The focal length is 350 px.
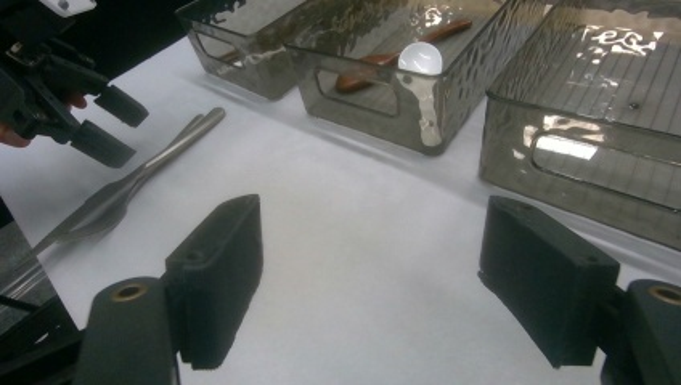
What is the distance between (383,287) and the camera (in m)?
0.226

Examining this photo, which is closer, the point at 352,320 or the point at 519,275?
the point at 519,275

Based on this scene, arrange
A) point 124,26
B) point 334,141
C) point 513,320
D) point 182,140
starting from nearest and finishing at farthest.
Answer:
point 513,320, point 334,141, point 182,140, point 124,26

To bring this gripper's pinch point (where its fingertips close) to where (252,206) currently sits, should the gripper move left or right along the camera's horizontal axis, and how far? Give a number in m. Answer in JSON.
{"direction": "left", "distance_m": 0.031}

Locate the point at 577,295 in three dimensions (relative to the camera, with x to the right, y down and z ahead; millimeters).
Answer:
(46, 20, 68)

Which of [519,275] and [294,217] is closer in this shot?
[519,275]

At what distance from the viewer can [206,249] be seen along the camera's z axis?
69 mm

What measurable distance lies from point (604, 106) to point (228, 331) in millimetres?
342

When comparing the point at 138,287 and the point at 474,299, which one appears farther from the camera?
the point at 474,299

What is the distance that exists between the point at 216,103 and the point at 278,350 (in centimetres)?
30.2

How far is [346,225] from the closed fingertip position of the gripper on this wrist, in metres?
0.151

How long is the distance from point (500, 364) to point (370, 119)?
20.3 cm

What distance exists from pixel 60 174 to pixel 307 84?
0.291 metres

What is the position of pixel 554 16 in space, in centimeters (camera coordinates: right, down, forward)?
(16.9, -13.9, 27.3)

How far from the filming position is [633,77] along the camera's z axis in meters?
0.304

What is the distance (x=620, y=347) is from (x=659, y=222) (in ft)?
0.614

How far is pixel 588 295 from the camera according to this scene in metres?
0.067

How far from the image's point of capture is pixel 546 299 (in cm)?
7.5

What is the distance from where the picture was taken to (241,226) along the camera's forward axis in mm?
79

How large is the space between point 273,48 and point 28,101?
204 mm

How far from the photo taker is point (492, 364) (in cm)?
18.6

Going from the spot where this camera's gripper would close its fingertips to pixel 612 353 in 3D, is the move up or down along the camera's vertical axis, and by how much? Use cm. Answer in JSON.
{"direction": "down", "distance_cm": 2.3}

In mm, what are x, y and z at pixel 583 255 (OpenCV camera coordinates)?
(48, 12, 68)

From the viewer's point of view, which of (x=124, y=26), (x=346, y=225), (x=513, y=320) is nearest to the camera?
(x=513, y=320)

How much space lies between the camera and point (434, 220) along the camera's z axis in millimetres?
251

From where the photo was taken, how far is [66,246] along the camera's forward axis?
0.304 meters

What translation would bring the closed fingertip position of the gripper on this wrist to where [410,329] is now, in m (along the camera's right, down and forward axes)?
(0.033, 0.074, 0.093)
